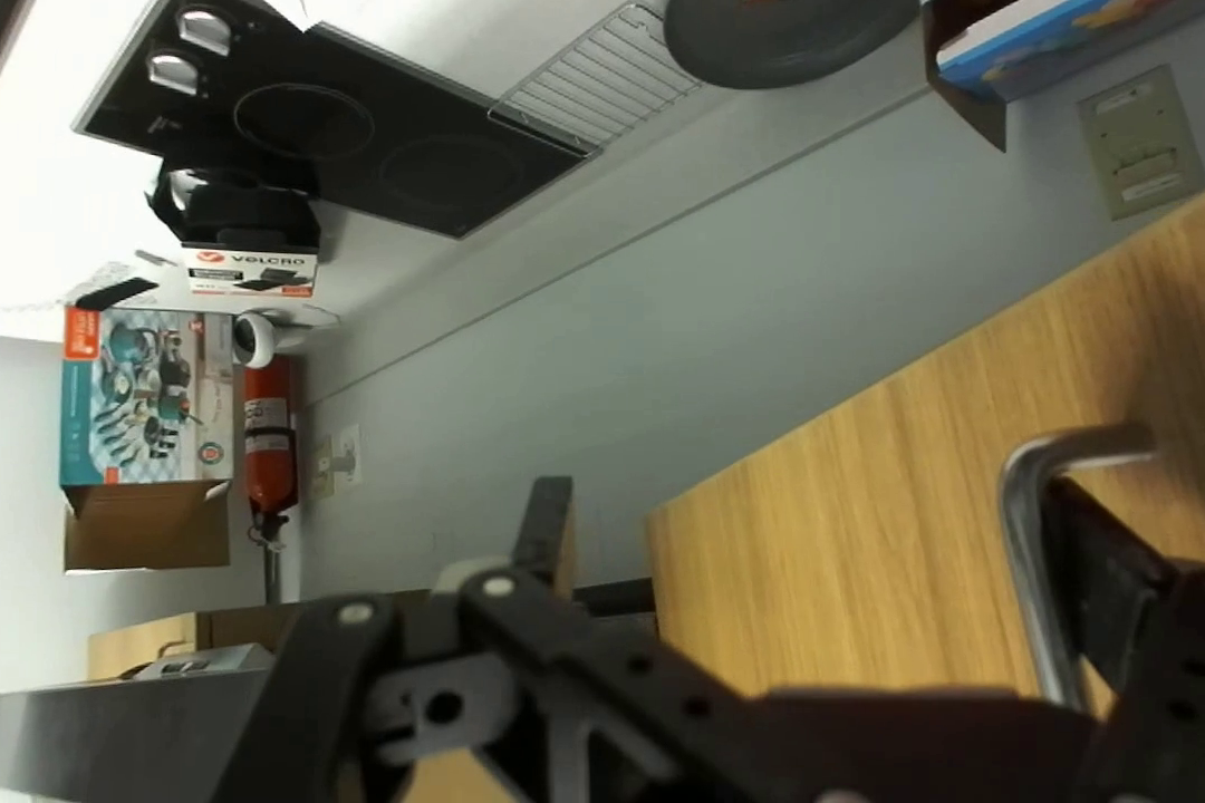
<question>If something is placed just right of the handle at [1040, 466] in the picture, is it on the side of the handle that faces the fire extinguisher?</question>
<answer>No</answer>
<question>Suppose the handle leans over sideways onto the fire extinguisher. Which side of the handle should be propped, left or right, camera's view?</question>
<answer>Left</answer>
